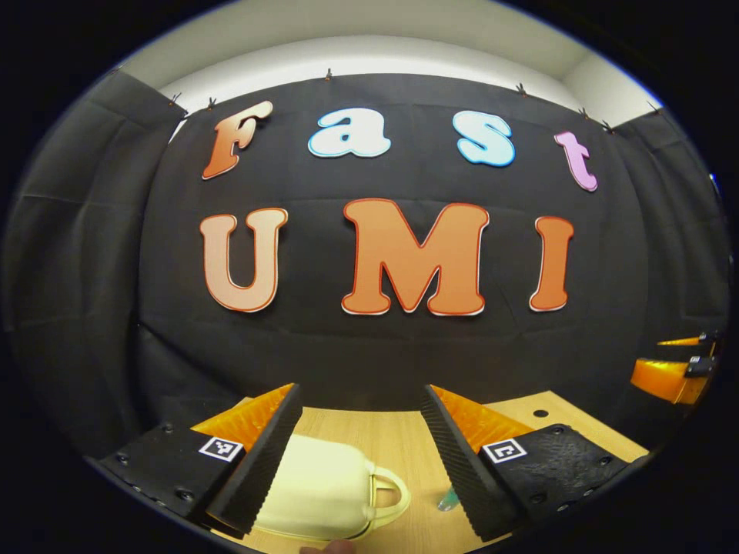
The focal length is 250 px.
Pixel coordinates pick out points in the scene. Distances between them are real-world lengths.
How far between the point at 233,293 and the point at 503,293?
78.7 centimetres

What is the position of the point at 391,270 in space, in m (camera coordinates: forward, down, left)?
(0.643, -0.020, -0.058)

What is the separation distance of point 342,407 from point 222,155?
3.498 ft

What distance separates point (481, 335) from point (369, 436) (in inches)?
19.18

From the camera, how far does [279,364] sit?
2.298ft

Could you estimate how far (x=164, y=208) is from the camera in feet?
2.09

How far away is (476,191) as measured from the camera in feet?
1.98

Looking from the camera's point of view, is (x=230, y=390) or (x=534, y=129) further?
(x=230, y=390)

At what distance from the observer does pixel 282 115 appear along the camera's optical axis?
0.65 meters

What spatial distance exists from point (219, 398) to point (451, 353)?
0.87m

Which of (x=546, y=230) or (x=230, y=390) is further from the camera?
(x=230, y=390)

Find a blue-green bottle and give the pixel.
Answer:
(447,502)

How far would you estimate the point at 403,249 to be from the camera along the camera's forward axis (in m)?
0.64

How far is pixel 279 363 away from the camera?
2.296 feet

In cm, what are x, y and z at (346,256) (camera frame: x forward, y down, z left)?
(65.7, -6.2, 6.1)

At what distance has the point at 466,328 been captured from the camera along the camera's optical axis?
26.20 inches

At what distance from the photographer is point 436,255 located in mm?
635

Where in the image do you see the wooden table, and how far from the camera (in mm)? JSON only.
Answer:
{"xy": [396, 446], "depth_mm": 547}

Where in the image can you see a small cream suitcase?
[322, 492]
